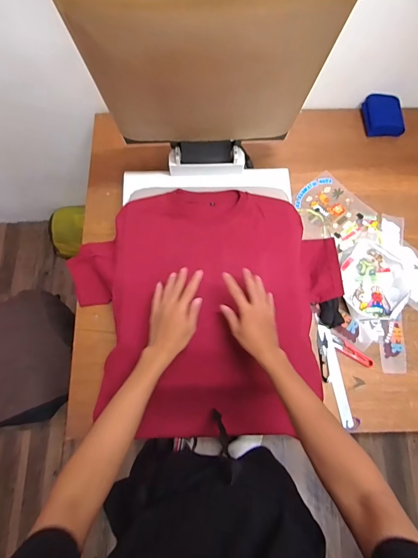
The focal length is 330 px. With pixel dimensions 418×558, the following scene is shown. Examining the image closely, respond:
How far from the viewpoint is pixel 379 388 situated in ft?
2.61

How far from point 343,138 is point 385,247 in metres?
0.36

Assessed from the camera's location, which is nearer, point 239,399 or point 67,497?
point 67,497

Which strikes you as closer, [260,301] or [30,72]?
[260,301]

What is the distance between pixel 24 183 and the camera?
172.2 cm

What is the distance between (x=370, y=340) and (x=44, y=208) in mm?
1699

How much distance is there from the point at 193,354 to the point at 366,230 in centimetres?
56.4

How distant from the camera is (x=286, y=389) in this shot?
0.55 m

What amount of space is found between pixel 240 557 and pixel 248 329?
0.35 meters

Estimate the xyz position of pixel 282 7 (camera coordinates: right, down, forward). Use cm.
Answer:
(9.9, -36.7, 45.1)

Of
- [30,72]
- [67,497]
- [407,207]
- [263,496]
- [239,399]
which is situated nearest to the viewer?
[67,497]

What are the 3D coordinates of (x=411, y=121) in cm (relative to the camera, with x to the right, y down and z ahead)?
(61.6, -47.8, 101.5)

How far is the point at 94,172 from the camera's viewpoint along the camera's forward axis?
0.94 m

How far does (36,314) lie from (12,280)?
757 mm

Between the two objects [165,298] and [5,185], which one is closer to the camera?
[165,298]

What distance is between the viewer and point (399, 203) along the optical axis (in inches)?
37.03

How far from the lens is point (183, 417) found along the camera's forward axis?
0.75 metres

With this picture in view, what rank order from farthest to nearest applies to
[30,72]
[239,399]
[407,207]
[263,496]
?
[30,72] → [407,207] → [239,399] → [263,496]

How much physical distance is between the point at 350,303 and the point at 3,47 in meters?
1.66

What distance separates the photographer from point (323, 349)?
82.1 centimetres

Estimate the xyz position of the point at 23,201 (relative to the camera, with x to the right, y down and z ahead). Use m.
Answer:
(-0.979, -0.407, 1.758)

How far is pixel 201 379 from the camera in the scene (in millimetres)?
758

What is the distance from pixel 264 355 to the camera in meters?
0.59
